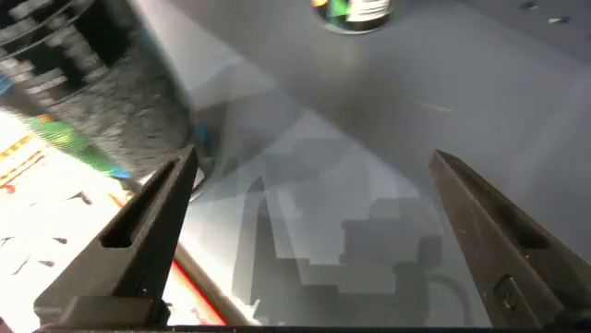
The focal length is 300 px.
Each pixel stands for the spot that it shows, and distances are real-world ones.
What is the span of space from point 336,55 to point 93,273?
0.23 m

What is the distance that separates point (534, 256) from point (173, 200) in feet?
0.33

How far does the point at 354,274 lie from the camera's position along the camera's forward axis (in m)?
0.18

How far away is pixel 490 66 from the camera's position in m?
0.25

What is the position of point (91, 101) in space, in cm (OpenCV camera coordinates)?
(-7.2, -2.2, 10.6)

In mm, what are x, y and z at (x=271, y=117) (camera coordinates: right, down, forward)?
(-18, -34, 223)

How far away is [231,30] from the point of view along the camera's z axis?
263 mm

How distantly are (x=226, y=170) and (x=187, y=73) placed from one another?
0.10 metres

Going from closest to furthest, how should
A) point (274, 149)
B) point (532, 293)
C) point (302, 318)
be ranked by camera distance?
point (532, 293) → point (302, 318) → point (274, 149)

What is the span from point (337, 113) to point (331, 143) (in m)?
0.03

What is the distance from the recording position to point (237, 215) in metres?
0.19

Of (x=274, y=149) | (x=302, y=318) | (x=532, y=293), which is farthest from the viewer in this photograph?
(x=274, y=149)

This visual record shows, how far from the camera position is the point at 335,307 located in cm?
16.9

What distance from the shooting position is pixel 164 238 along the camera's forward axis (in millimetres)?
91

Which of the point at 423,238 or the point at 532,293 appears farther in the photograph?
the point at 423,238

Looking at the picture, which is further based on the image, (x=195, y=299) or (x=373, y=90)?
(x=373, y=90)

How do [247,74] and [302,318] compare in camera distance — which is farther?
[247,74]

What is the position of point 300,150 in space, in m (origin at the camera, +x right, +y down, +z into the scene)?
(0.003, -0.010, 0.212)

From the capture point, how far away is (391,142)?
0.21 m

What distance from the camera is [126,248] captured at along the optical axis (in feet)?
0.24

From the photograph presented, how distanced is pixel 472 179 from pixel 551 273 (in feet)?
0.12

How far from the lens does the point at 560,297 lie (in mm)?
64

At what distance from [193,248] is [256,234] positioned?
1.51 inches
